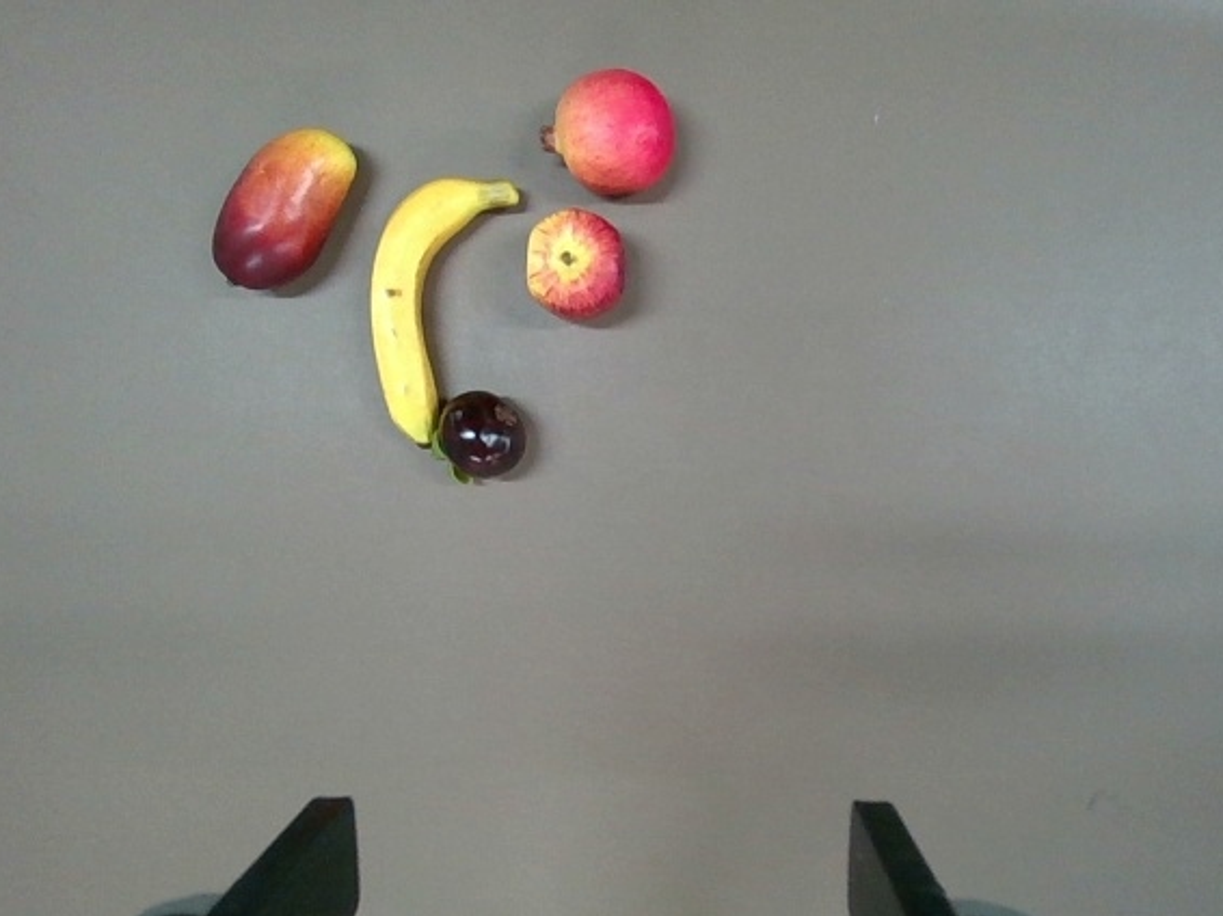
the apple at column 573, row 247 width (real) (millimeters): 63
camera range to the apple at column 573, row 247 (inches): 21
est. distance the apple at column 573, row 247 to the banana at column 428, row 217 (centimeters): 11
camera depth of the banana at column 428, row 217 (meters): 0.56
